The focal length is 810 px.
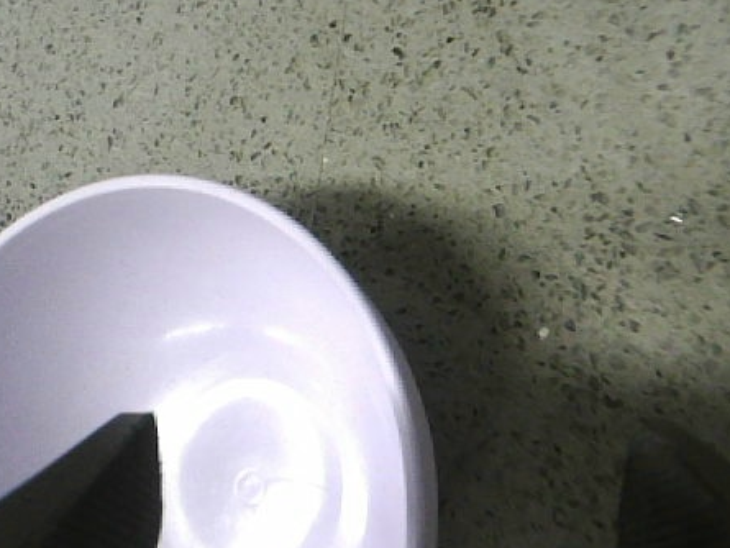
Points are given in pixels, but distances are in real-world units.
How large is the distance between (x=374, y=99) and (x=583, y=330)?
0.277 feet

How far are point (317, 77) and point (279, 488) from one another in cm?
11.2

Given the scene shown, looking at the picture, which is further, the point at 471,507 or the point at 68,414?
the point at 68,414

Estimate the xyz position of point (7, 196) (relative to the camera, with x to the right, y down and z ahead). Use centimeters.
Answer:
(-11.4, -2.5, 26.5)

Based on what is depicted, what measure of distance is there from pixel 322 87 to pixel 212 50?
0.041 meters

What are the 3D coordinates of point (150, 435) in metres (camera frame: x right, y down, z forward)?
(-0.029, 0.022, 0.110)

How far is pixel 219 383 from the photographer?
0.211 meters

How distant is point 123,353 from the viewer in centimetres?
21.1

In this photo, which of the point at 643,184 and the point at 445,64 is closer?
the point at 643,184

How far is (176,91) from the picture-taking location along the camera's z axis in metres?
0.247

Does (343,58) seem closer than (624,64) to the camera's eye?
No

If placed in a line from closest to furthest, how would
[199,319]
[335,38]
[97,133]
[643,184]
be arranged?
[643,184], [199,319], [335,38], [97,133]

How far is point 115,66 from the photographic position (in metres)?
0.258

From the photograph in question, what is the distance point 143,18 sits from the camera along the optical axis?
25.8 cm

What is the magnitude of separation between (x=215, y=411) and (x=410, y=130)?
0.293ft

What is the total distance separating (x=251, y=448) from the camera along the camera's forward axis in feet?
0.678

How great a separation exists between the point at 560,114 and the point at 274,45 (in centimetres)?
8.8

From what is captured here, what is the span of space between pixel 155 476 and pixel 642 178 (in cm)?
12.9

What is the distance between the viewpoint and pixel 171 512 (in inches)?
8.34

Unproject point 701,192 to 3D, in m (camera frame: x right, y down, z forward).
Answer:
(0.076, -0.018, 0.181)

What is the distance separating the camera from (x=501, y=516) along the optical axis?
0.184m

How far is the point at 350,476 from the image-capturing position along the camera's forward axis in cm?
19.0

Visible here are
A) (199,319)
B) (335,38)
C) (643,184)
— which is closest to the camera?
(643,184)
